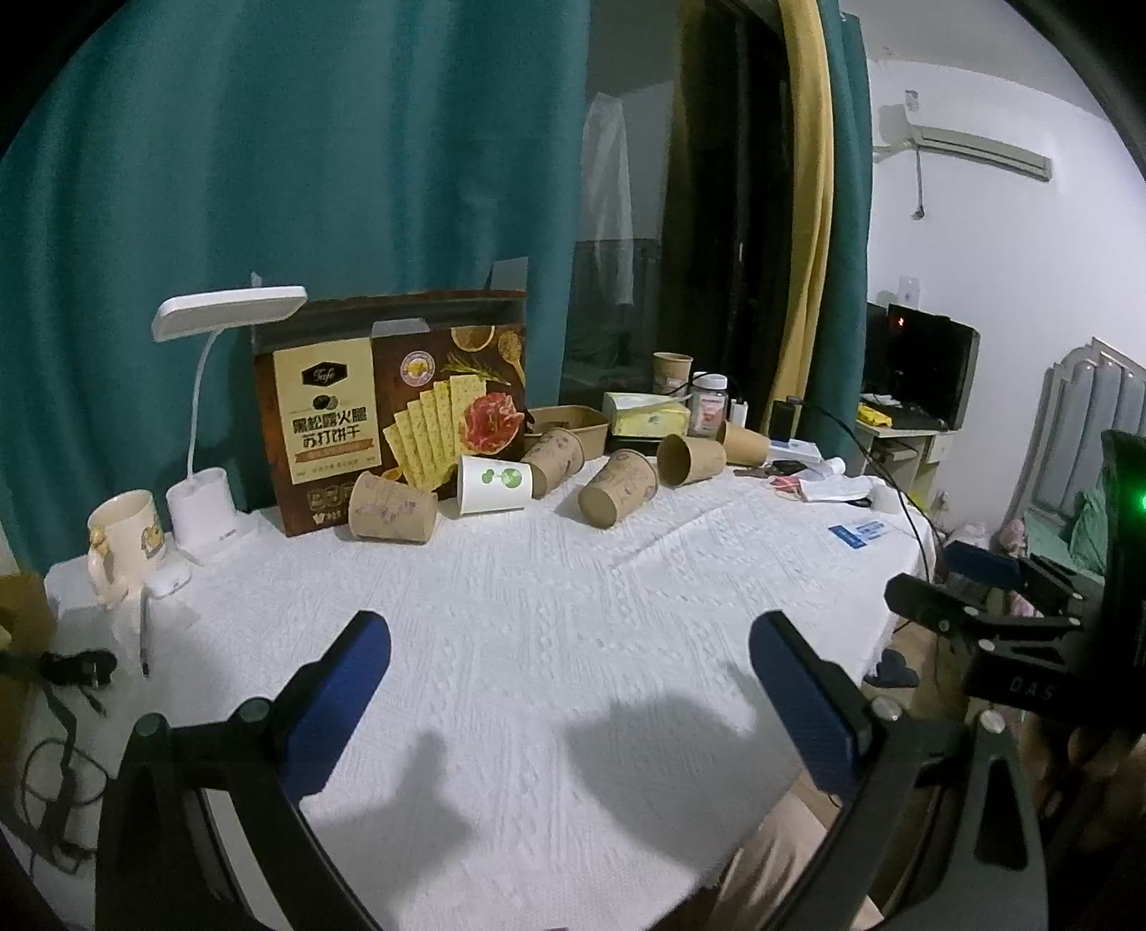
1. To place the white desk lamp at the white paper cup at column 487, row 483, which direction across the image would it travel, left or right?
(a) left
(b) right
(b) right
2. In this gripper camera view, is the white paper cup too wide to fit between fingers that open to 0.03 meters?
(a) No
(b) Yes
(b) Yes
